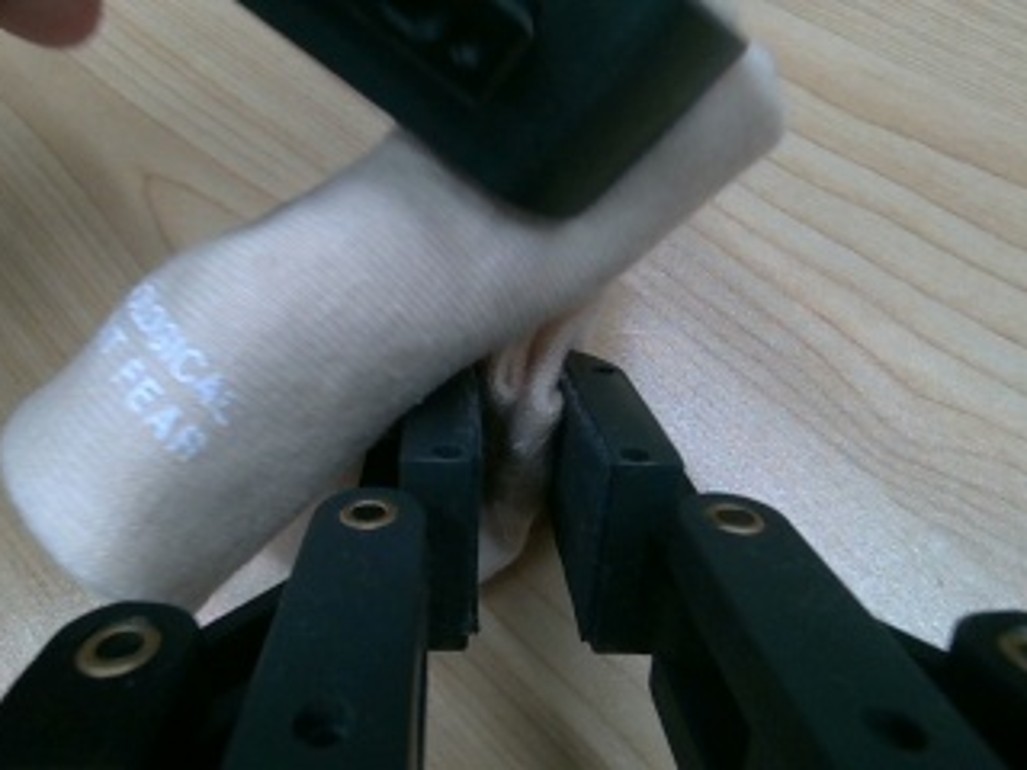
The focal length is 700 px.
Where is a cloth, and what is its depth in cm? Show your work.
Position in the image: (287, 335)
Endpoints: (65, 565), (699, 207)
Apparent span = √((699 − 65)² + (565 − 207)²) = 728 px
Real span ≈ 7.7 cm
Distance from the camera = focal length × real span ÷ apparent span = 700 × 7.7 ÷ 728 = 7.4 cm
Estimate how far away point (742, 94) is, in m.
0.06
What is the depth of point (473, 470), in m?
0.07
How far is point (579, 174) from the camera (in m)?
0.06
